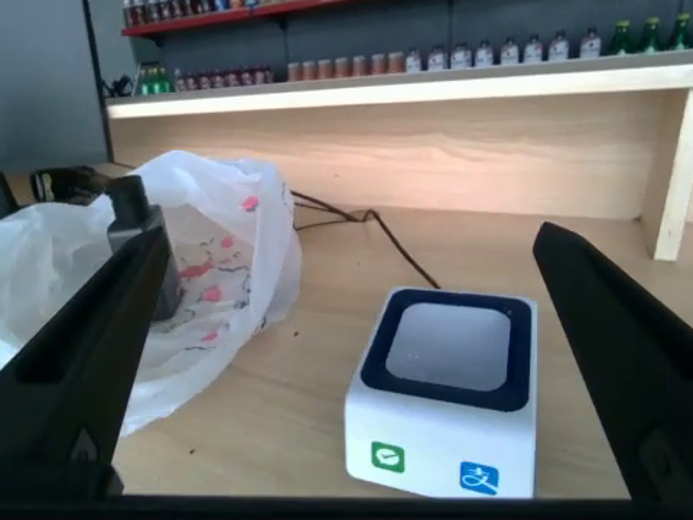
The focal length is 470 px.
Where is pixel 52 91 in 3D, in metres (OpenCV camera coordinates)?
(-0.426, -0.244, 0.662)

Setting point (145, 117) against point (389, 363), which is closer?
point (389, 363)

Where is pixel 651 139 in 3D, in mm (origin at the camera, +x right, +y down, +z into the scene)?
(298, -118, 479)

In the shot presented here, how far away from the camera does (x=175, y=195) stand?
0.499 metres

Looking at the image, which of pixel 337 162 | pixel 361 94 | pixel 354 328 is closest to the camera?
pixel 354 328

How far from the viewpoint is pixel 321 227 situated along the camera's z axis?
24.31 inches

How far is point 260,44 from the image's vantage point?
2.043 metres

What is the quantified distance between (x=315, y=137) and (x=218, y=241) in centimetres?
21.6

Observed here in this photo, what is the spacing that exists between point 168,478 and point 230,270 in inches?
10.22

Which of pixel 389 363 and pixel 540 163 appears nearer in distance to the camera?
pixel 389 363

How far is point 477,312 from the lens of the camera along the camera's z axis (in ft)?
0.988

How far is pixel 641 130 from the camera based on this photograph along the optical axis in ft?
1.571

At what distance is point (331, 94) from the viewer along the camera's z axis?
0.507m

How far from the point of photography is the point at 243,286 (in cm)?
46.7

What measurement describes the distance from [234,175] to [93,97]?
332mm

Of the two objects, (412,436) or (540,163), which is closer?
(412,436)

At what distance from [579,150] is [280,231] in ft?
1.074

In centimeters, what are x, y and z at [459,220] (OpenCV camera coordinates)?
(13.7, -4.8, 58.6)

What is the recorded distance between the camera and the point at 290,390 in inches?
13.35

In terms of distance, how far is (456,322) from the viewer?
0.296 meters

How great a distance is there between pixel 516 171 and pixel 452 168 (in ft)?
0.236

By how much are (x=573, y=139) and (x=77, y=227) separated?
50.5 centimetres

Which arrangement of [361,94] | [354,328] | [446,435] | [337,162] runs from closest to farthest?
[446,435]
[354,328]
[361,94]
[337,162]
